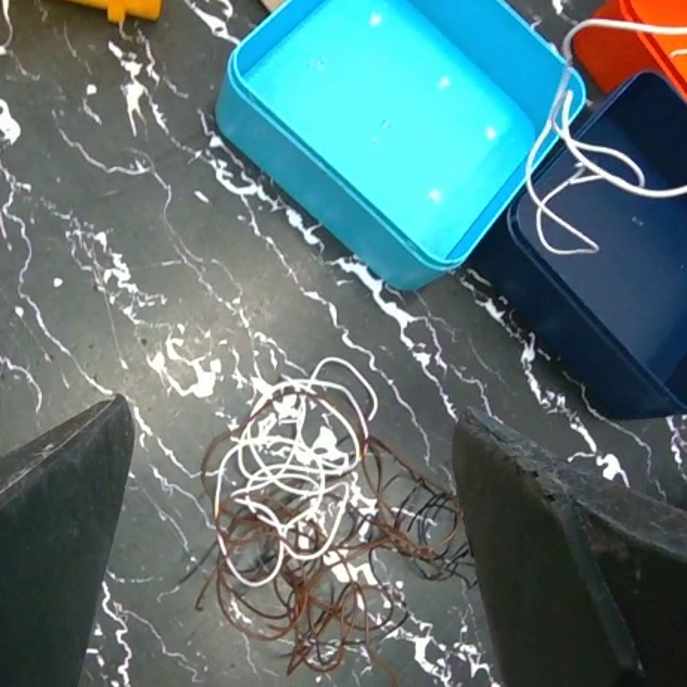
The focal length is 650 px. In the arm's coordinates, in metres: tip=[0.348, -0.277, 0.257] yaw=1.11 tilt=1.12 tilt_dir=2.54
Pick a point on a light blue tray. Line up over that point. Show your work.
Light blue tray: pixel (394, 75)
Spot straight below the gripper: (176, 452)
Offset right in the image ≈ 0.140 m
Offset up in the image ≈ 0.267 m
Image right, in the arm's axes = (cos(yaw), sin(yaw)) = (cos(1.11), sin(1.11)) = (0.445, 0.896)
Image up, in the arm's axes = (-sin(yaw), cos(yaw)) = (-0.896, 0.445)
Move = offset right · image right + offset up · image up = 0.140 · (0.445, 0.896) + 0.267 · (-0.896, 0.445) = (-0.177, 0.244) m
Goal = tip + move = (0.348, -0.277) + (-0.177, 0.244) = (0.171, -0.033) m
Length of the move = √((-0.177)² + 0.244²) = 0.301 m
Already lined up (within 0.02 m)? 0.301 ≥ 0.02, so no
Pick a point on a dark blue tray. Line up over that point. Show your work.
Dark blue tray: pixel (648, 310)
Spot straight below the gripper: (176, 452)
Offset right in the image ≈ 0.343 m
Offset up in the image ≈ 0.110 m
Image right, in the arm's axes = (cos(yaw), sin(yaw)) = (cos(1.11), sin(1.11)) = (0.445, 0.896)
Image up, in the arm's axes = (-sin(yaw), cos(yaw)) = (-0.896, 0.445)
Move = offset right · image right + offset up · image up = 0.343 · (0.445, 0.896) + 0.110 · (-0.896, 0.445) = (0.054, 0.356) m
Goal = tip + move = (0.348, -0.277) + (0.054, 0.356) = (0.402, 0.079) m
Length of the move = √(0.054² + 0.356²) = 0.360 m
Already lined up (within 0.02 m)? 0.360 ≥ 0.02, so no
